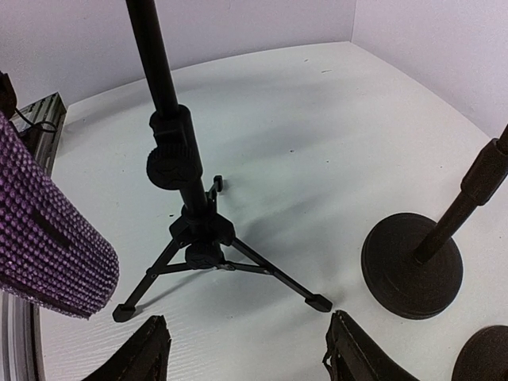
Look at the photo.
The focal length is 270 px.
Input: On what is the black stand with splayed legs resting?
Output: The black stand is resting on a white surface.
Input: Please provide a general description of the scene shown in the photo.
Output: The photo shows a white surface on which a black stand with three splayed legs is positioned, along with a black pole rising from a round base. A purple object with a bumpy, textured surface appears at the left edge, and part of another dark round object is visible at the lower right. Black gripper fingers extend into the view from the bottom edge.
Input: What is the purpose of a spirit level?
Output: A spirit level is used to check whether a surface is perfectly horizontal or vertical.
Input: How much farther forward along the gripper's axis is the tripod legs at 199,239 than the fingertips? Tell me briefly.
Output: The tripod legs at 199,239: 8.5 cm.
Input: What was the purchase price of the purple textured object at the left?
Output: The price of that object cannot be determined from the photo.
